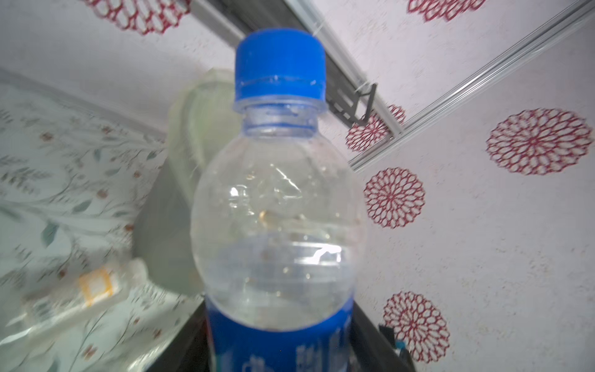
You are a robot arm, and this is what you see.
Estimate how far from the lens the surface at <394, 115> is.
About 68.5 centimeters.
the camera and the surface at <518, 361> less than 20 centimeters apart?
No.
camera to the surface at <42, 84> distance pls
About 40.6 centimeters.
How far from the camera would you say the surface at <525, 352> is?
About 46.7 centimeters.
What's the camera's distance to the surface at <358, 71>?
About 50.4 centimeters.
